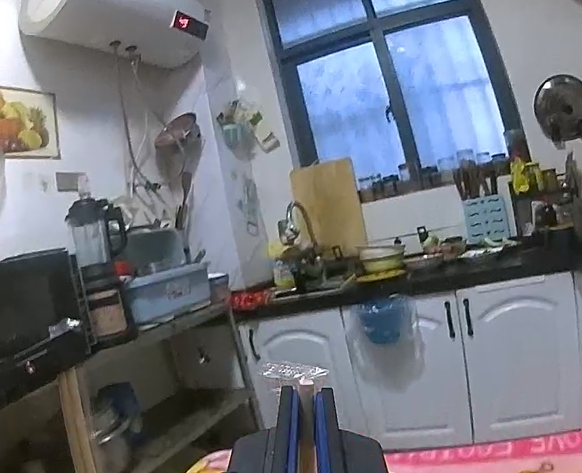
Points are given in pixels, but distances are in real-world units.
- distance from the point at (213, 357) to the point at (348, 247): 0.8 metres
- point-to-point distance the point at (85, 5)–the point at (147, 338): 1.2 metres
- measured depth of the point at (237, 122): 2.1 metres
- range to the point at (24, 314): 0.8 metres
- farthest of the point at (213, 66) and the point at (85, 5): the point at (213, 66)
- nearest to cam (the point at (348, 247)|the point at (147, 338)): the point at (147, 338)
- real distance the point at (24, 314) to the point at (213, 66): 1.6 metres
